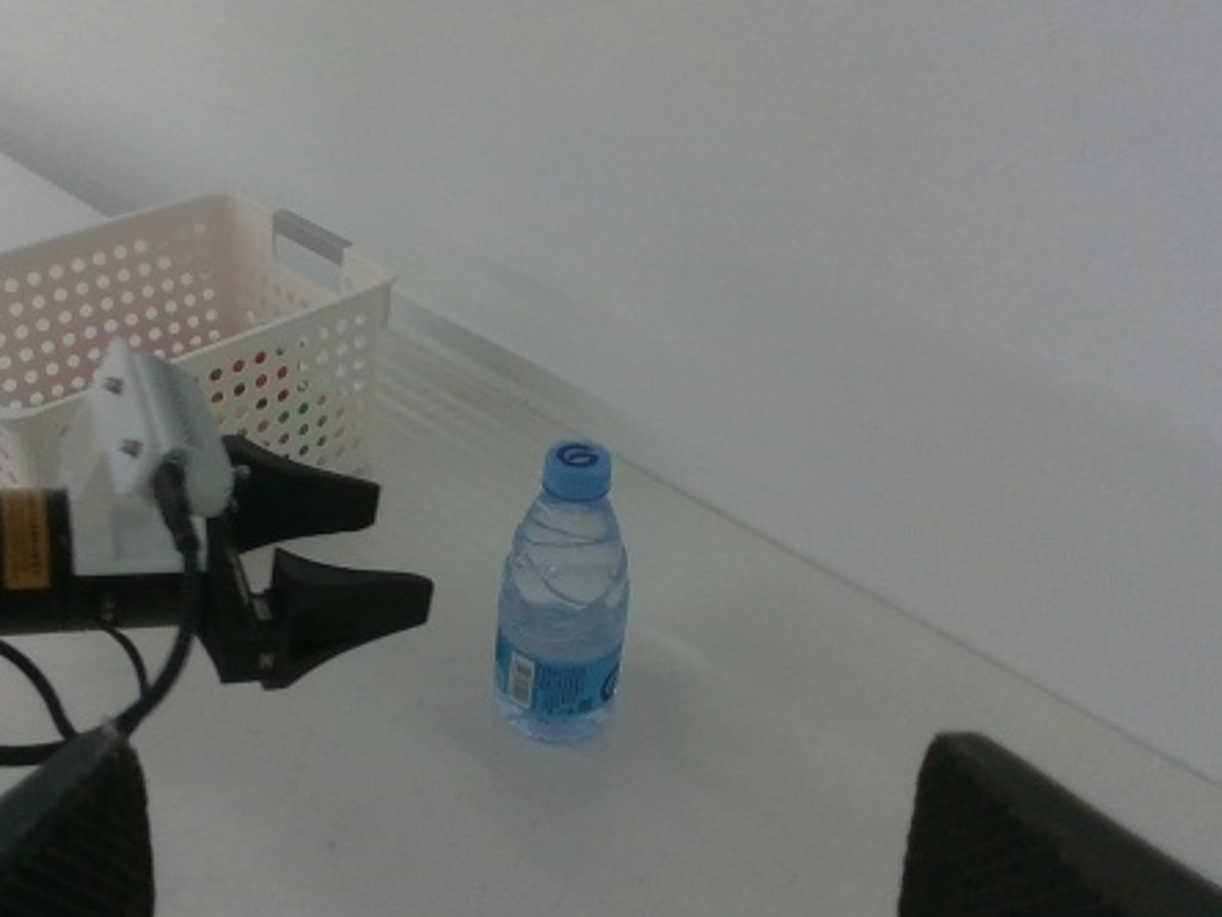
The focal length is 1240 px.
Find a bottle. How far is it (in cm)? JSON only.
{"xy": [565, 596], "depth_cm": 58.1}
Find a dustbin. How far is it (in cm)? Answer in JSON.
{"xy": [177, 304], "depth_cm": 86.7}
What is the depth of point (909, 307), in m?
0.66
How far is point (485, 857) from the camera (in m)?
0.58
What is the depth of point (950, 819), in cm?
10.8
